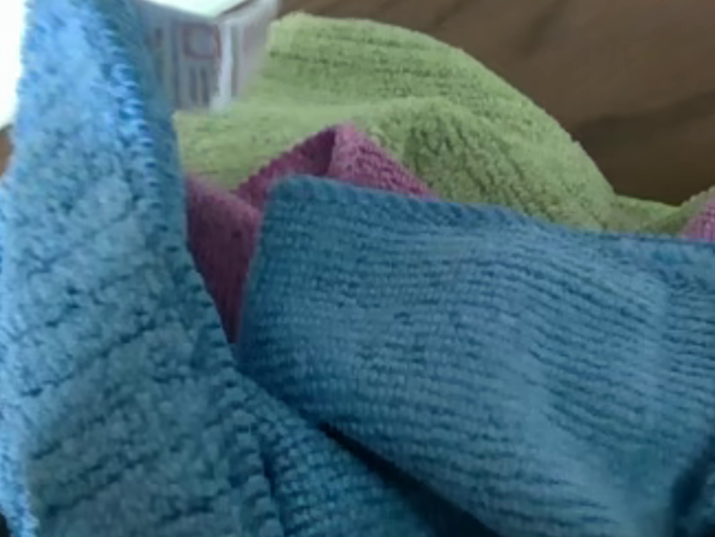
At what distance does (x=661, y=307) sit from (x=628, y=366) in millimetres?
11

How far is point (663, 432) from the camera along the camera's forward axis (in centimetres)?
9.0

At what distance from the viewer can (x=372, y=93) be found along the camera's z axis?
19.4cm

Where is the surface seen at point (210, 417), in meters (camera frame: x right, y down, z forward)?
(-0.017, 0.017, 0.081)

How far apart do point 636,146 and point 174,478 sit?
15.4cm

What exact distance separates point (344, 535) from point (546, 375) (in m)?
0.032

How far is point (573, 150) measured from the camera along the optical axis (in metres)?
0.180

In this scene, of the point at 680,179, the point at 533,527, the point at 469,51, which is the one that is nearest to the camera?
the point at 533,527

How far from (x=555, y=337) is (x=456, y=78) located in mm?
116

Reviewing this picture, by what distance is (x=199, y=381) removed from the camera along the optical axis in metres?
0.083

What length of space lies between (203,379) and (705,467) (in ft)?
0.209

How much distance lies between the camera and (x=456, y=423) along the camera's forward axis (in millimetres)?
83

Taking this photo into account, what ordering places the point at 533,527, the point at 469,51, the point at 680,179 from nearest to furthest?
the point at 533,527, the point at 680,179, the point at 469,51

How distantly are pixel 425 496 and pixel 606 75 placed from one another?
0.147 m

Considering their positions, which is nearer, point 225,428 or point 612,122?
point 225,428

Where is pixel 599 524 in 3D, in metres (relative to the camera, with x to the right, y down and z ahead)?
(0.027, 0.029, 0.078)

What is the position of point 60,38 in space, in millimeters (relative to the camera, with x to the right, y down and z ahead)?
(-41, -32, 100)

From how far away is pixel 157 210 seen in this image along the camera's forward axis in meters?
0.089

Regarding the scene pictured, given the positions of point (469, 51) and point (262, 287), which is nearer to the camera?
point (262, 287)

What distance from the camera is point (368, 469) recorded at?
0.283 ft

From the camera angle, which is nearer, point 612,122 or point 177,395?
point 177,395

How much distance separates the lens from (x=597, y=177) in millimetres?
178

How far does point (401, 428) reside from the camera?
0.084 metres
